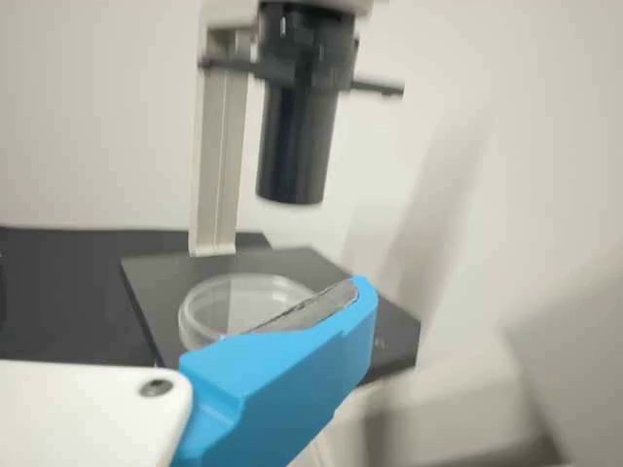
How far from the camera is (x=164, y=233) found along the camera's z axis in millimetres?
953

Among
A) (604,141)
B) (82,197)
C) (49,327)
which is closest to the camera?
(604,141)

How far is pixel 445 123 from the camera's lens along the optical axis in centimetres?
41.3

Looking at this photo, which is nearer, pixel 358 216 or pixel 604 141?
pixel 604 141

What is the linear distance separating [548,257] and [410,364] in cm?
15.3

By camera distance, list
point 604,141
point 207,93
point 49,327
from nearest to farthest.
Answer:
point 604,141 → point 207,93 → point 49,327

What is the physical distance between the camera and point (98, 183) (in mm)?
873

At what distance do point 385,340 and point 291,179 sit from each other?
0.126m

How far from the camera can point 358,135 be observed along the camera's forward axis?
53.0 cm

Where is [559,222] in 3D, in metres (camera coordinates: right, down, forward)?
(0.191, -0.008, 0.331)

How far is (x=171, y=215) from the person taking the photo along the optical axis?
3.042ft

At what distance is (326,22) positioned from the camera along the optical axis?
24.1cm

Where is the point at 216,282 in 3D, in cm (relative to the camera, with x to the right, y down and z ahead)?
(-7.4, 3.9, 32.7)

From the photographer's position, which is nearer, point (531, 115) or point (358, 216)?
point (531, 115)

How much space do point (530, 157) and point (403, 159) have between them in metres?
0.143

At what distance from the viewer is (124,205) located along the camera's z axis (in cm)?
89.8

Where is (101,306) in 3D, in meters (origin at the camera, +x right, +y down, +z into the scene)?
(-0.323, 0.114, 0.656)

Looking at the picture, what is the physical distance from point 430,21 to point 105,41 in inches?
24.90

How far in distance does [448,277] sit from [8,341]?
55.6 centimetres

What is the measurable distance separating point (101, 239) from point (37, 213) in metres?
0.129

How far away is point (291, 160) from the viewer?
0.878 feet

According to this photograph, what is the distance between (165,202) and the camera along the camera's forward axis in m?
0.916

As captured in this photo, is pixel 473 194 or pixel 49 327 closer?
pixel 473 194
